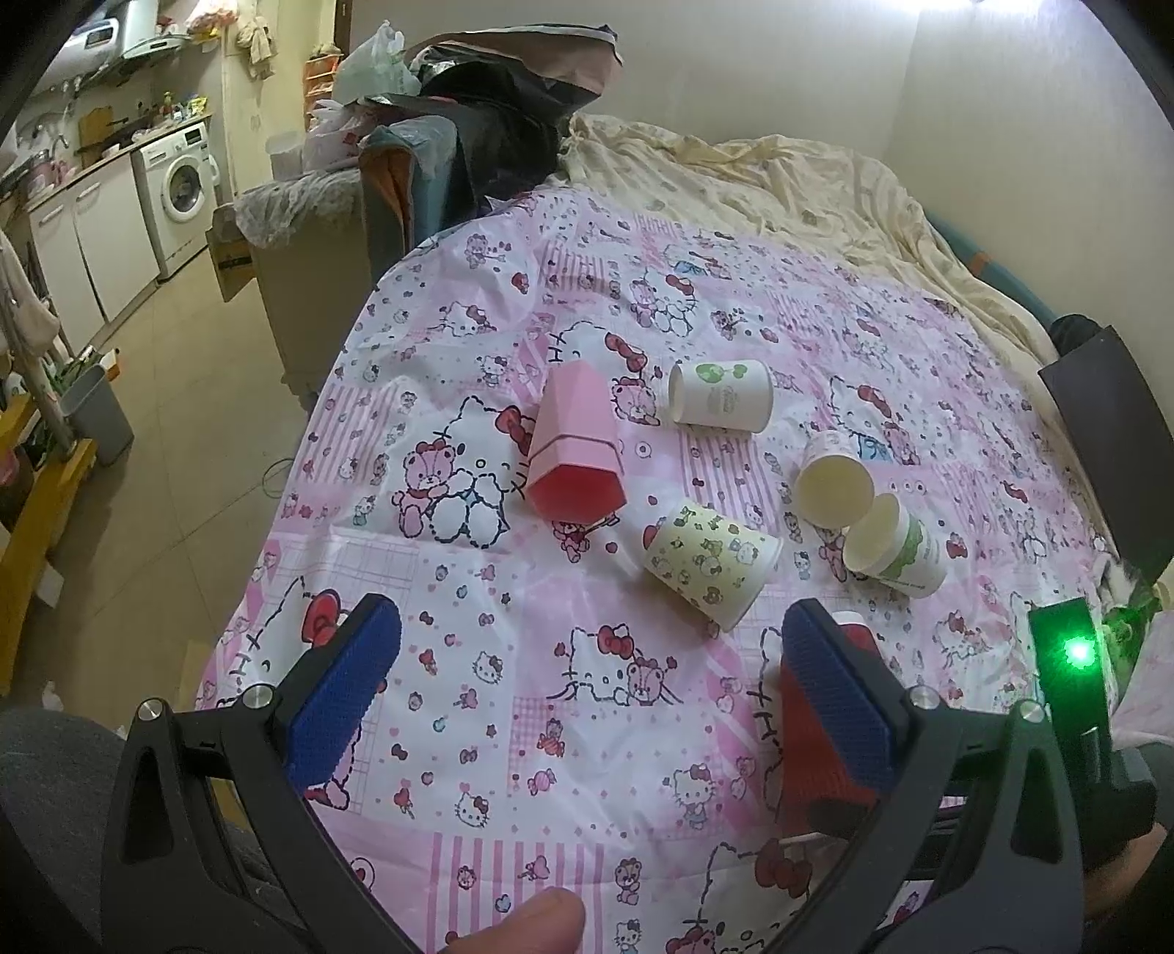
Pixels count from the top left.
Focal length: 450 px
Tell me the width of the pink carton in the real world. Roughly is fine. -> roughly 6 centimetres
distance camera the pink carton
Roughly is fine. -> Roughly 29 centimetres.
